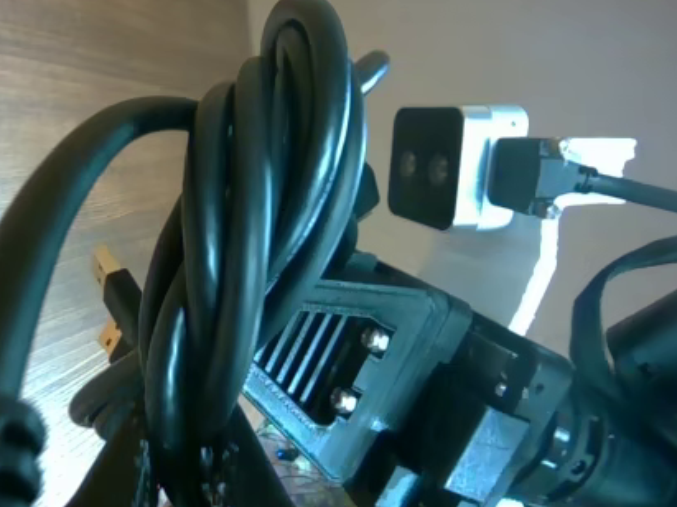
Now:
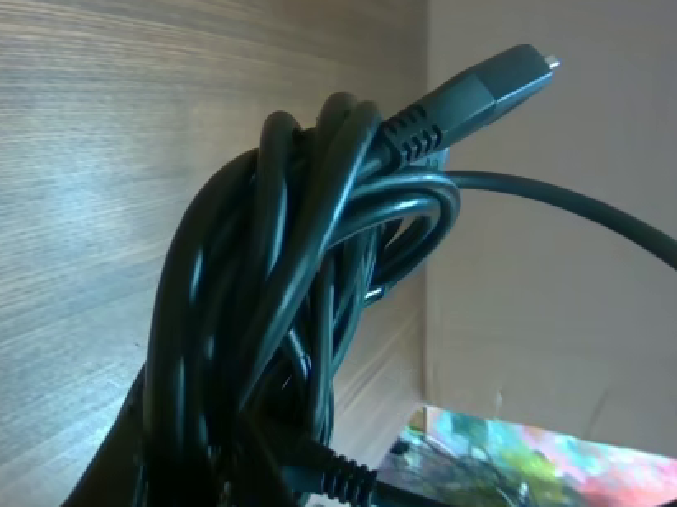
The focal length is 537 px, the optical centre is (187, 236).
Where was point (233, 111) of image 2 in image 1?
[46, 127]
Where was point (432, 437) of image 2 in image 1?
hidden
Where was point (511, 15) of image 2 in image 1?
hidden
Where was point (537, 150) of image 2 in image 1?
hidden
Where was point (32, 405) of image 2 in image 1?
out of view
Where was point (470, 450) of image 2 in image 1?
hidden
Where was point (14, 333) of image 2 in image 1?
out of view
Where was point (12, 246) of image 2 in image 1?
out of view
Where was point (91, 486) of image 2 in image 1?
on the gripper
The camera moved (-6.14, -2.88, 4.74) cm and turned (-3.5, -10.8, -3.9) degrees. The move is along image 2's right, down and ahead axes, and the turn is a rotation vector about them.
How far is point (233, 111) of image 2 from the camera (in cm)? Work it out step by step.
Same point in image 1: (46, 127)
Lens distortion: small
Corrected for the turn = (46, 127) rotated by (3.5, 10.8, 3.9) degrees = (158, 90)
Shift in x = 158 − 233 = -75 px
Pixels from centre = 158 − 187 = -29 px
Depth = (focal length × move right − pixels from centre × move ahead) / shift = (537 × (-6.14) − (-29) × 4.74) / (-75) = (-3297.18 − (-137.46)) / (-75) = -3159.72 / (-75) = 42.1 cm
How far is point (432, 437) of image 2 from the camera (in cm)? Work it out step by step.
Same point in image 1: hidden, so can't triangulate
Depth ≈ 247.9 cm
